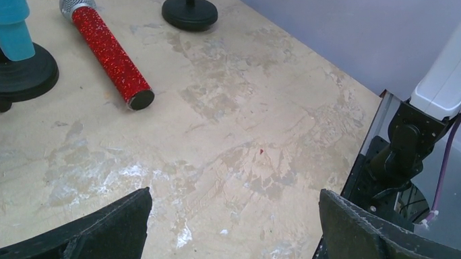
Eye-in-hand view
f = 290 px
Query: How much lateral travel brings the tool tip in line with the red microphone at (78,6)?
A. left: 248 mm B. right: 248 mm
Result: A
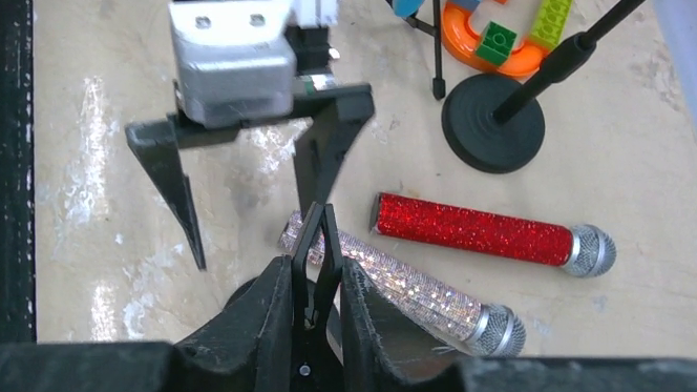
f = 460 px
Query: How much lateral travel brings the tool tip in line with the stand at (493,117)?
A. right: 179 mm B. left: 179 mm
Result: A
